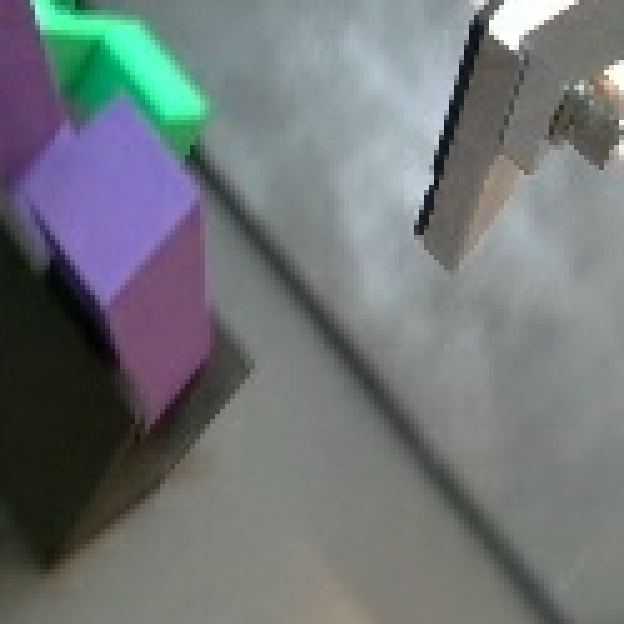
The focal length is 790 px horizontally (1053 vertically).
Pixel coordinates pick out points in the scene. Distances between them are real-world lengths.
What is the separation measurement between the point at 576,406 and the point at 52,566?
302 millimetres

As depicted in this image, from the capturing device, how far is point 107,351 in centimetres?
20.1

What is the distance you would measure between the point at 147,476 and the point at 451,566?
17.0 cm

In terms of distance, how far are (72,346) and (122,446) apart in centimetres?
2.3

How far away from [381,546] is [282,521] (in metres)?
0.056

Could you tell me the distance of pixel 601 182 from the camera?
473 mm

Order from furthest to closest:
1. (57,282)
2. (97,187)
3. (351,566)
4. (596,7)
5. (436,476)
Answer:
(436,476)
(351,566)
(57,282)
(97,187)
(596,7)

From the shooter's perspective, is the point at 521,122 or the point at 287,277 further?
the point at 287,277

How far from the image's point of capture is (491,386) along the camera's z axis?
42.7 cm

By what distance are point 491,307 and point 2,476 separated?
293 millimetres

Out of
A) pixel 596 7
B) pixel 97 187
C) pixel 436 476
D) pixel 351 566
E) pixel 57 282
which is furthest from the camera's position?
pixel 436 476

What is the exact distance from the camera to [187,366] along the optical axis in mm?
253

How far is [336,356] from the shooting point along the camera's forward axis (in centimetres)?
41.9

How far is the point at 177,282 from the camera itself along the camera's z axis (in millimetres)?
198

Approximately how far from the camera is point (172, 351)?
230 mm

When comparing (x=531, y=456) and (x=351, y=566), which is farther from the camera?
(x=531, y=456)

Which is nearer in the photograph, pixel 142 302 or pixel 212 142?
pixel 142 302

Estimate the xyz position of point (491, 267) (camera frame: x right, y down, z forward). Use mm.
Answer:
(99, -20, 447)

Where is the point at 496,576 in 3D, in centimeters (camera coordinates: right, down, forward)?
(8.6, 9.3, 39.4)

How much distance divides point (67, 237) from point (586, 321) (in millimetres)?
341

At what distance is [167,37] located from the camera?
0.461 meters

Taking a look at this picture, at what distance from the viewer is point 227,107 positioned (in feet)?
1.483

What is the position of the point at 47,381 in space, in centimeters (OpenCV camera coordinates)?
(-7.0, 1.4, 20.4)
